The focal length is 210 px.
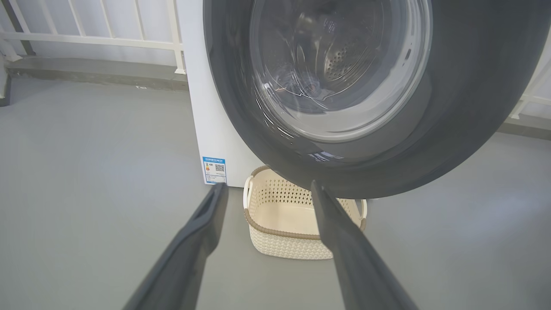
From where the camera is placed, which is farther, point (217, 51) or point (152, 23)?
point (152, 23)

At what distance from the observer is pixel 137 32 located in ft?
3.620

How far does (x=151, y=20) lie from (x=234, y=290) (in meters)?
1.281

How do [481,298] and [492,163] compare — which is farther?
[492,163]

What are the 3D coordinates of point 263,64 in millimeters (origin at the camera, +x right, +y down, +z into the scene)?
(-25, -181, 439)

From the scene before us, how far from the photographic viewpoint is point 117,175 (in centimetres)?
67.5

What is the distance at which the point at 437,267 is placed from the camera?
528 millimetres

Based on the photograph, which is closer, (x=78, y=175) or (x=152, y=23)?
(x=78, y=175)

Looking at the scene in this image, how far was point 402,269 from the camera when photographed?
516 millimetres

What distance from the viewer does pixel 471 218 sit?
26.49 inches

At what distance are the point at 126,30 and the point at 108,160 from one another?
0.813 meters

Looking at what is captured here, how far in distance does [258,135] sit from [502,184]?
3.491ft

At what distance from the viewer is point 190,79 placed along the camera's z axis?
1.489 feet

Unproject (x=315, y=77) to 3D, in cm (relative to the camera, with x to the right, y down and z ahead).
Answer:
(9.2, -16.8, 48.0)

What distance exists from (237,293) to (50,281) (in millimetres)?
403

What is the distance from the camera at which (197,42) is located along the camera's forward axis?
40.8 cm

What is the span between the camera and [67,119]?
88.3cm

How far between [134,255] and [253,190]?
31.4cm

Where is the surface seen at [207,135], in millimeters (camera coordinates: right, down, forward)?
(-175, -39, 543)

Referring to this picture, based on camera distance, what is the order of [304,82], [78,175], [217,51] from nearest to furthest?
1. [217,51]
2. [304,82]
3. [78,175]

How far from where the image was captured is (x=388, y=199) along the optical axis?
70.9 cm

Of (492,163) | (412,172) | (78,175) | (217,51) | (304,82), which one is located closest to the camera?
(412,172)

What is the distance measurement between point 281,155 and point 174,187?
407 millimetres
